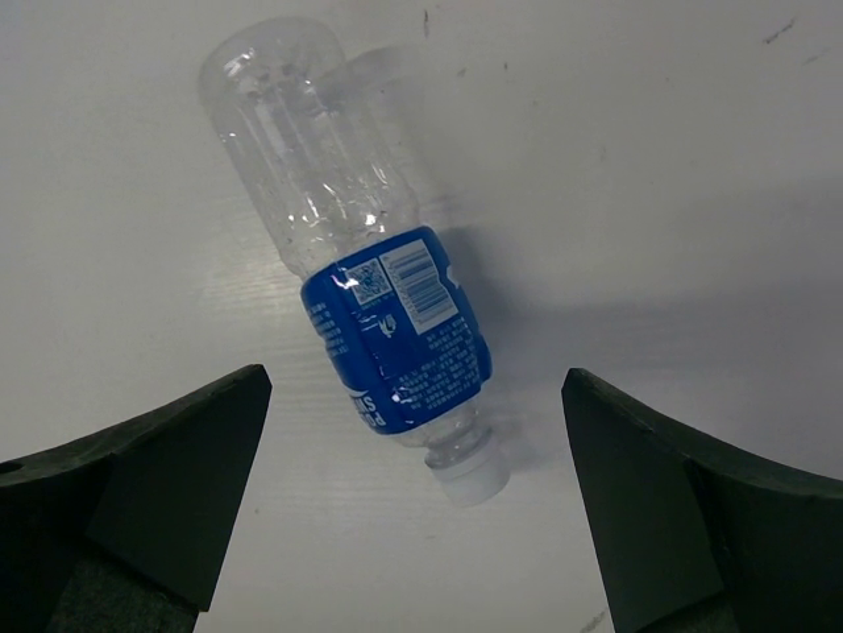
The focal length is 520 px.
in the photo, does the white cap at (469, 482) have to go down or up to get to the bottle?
up
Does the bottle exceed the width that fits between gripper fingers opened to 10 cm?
no
